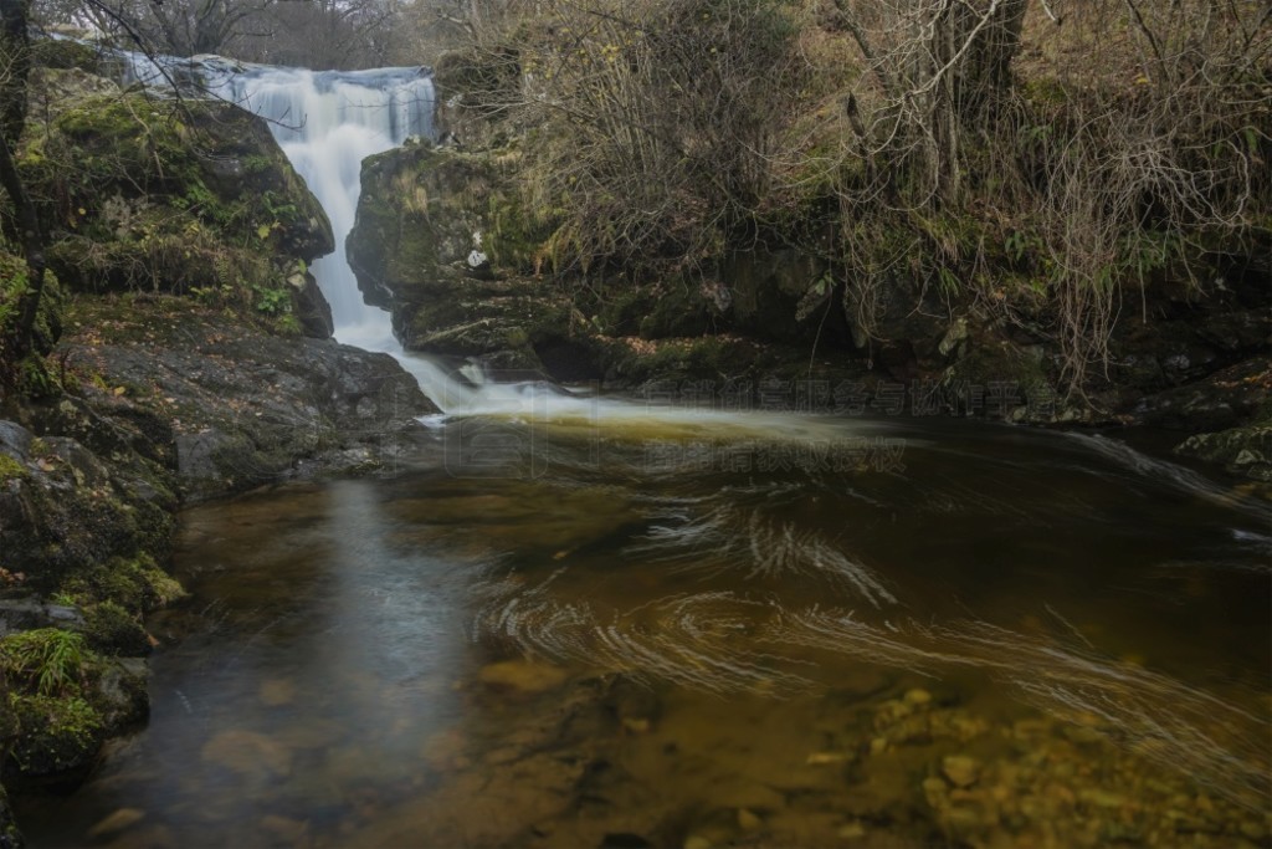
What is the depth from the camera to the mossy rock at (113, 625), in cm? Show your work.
Edges: (83, 611), (152, 650)
Actual span across the line of sight ≈ 35.8 cm
Span in the image = √((152 − 83)² + (650 − 611)²) = 79 px
Focal length ≈ 780 px
Distance from the camera = focal length × actual span / span in the image = 780 × 35.8 / 79 = 353.5 cm
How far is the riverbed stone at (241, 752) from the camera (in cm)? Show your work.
Edges: (202, 747), (292, 757)
Actual span across the line of sight ≈ 33.8 cm
Span in the image = √((292 − 202)² + (757 − 747)²) = 91 px
Distance from the camera = focal length × actual span / span in the image = 780 × 33.8 / 91 = 289.7 cm
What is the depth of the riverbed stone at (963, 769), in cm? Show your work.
Edges: (941, 770), (980, 770)
Actual span across the line of sight ≈ 13.6 cm
Span in the image = 980 − 941 = 39 px
Distance from the camera = focal length × actual span / span in the image = 780 × 13.6 / 39 = 272.0 cm
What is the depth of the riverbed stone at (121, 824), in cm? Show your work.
Edges: (91, 837), (141, 809)
Actual span across the line of sight ≈ 18.8 cm
Span in the image = √((141 − 91)² + (837 − 809)²) = 57 px
Distance from the camera = focal length × actual span / span in the image = 780 × 18.8 / 57 = 257.3 cm
